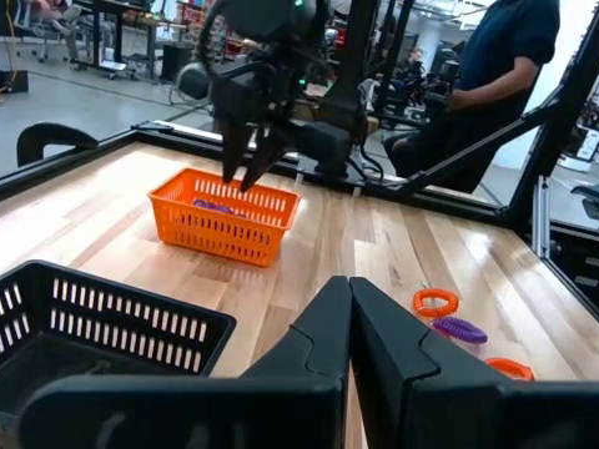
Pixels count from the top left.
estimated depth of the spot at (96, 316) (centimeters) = 29.3
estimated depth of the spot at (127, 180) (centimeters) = 59.5
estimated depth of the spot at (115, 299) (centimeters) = 28.8
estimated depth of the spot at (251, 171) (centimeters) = 44.4
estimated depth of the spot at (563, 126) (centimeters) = 67.8
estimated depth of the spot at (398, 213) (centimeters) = 70.8
